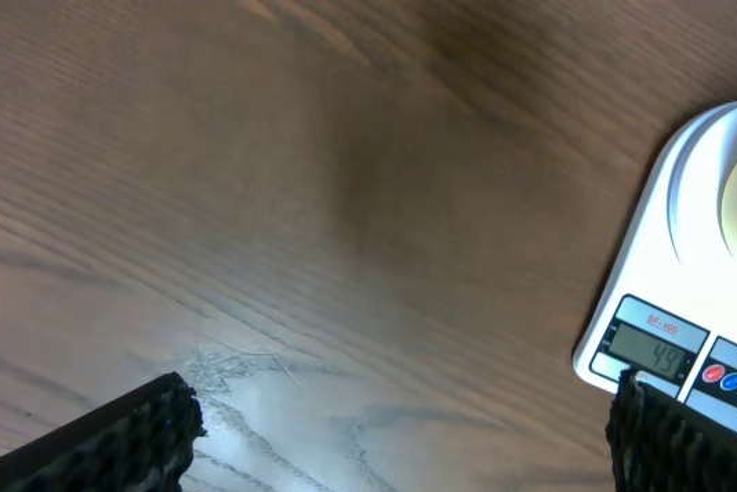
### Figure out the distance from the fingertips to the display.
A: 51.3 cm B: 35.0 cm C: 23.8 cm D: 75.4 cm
C

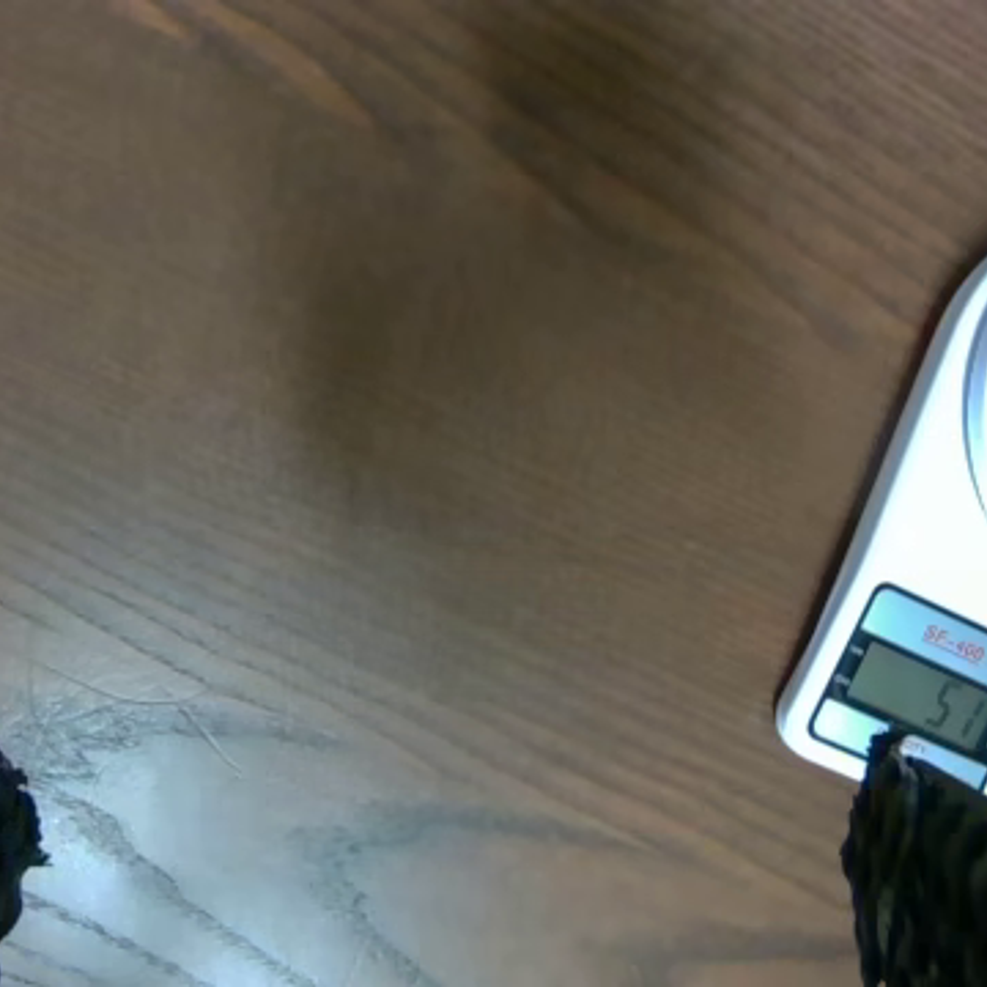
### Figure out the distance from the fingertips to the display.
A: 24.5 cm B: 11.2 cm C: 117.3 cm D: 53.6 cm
A

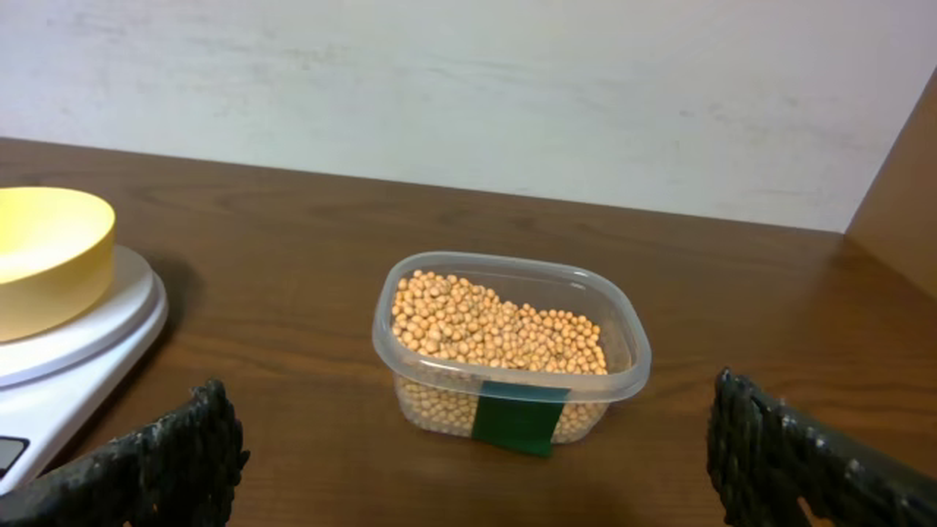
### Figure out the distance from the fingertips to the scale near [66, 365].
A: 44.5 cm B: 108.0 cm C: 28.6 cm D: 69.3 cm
C

